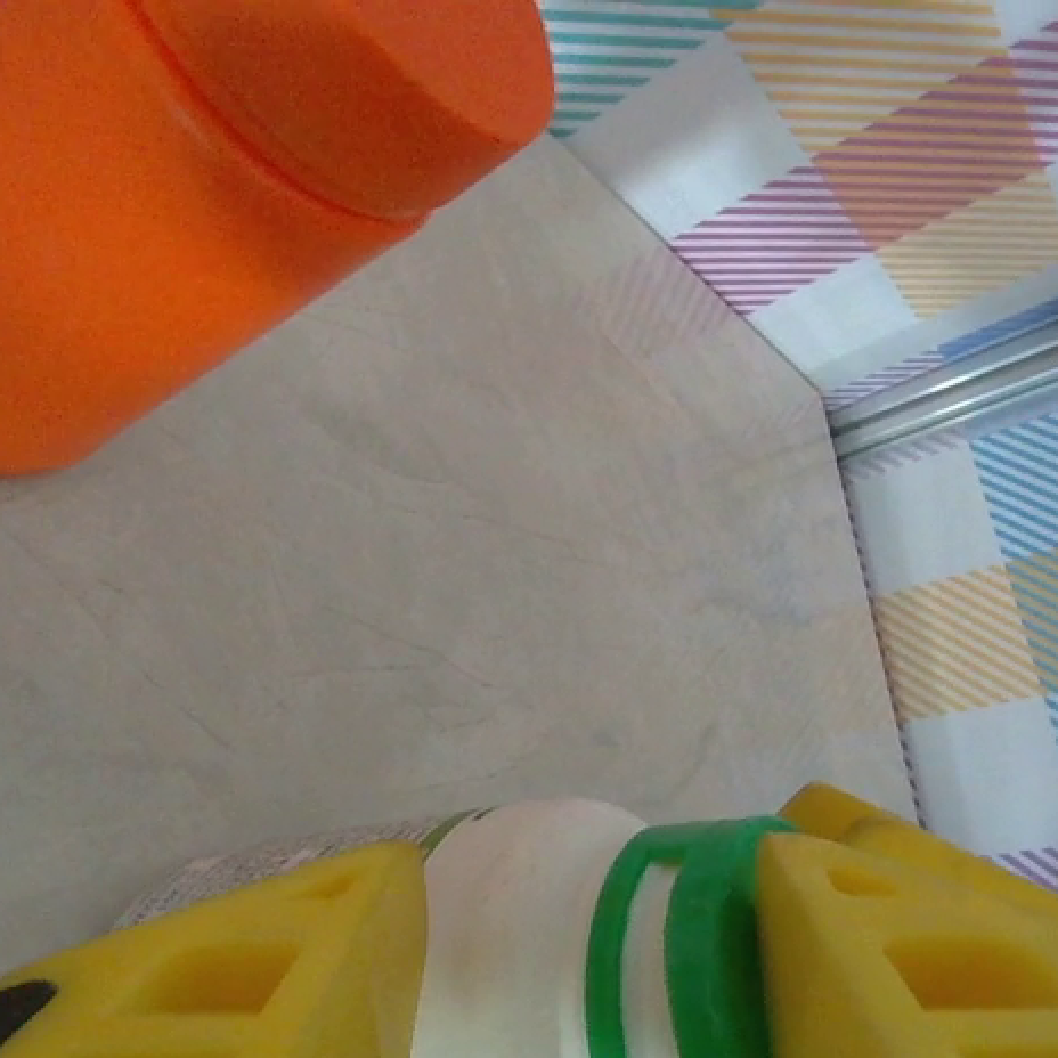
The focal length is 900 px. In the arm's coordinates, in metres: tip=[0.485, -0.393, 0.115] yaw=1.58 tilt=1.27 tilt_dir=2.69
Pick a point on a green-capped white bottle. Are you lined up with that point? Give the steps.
Green-capped white bottle: pixel (525, 961)
Going straight down, the gripper lands at: (585, 889)
Offset right in the picture ~ 0.004 m
Offset up in the picture ~ -0.005 m
Picture right, in the arm's axes = (cos(yaw), sin(yaw)) = (cos(1.58), sin(1.58)) = (-0.009, 1.000)
Picture up, in the arm's axes = (-sin(yaw), cos(yaw)) = (-1.000, -0.009)
Move = offset right * picture right + offset up * picture up = 0.004 * (-0.009, 1.000) + (-0.005) * (-1.000, -0.009) = (0.005, 0.004) m
Goal = tip + move = (0.485, -0.393) + (0.005, 0.004) = (0.490, -0.389) m
Length of the move = sqrt(0.005**2 + 0.004**2) = 0.006 m
Lined up (within 0.02 m)? 0.006 < 0.02, so yes
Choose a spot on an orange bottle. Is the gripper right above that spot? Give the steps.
Orange bottle: pixel (160, 206)
Going straight down, the gripper lands at: (585, 889)
Offset right in the picture ~ -0.055 m
Offset up in the picture ~ 0.064 m
Picture right, in the arm's axes = (cos(yaw), sin(yaw)) = (cos(1.58), sin(1.58)) = (-0.009, 1.000)
Picture up, in the arm's axes = (-sin(yaw), cos(yaw)) = (-1.000, -0.009)
Move = offset right * picture right + offset up * picture up = -0.055 * (-0.009, 1.000) + 0.064 * (-1.000, -0.009) = (-0.064, -0.056) m
Goal = tip + move = (0.485, -0.393) + (-0.064, -0.056) = (0.421, -0.449) m
Length of the move = sqrt((-0.064)**2 + (-0.056)**2) = 0.085 m
Lined up (within 0.02 m)? 0.085 >= 0.02, so no
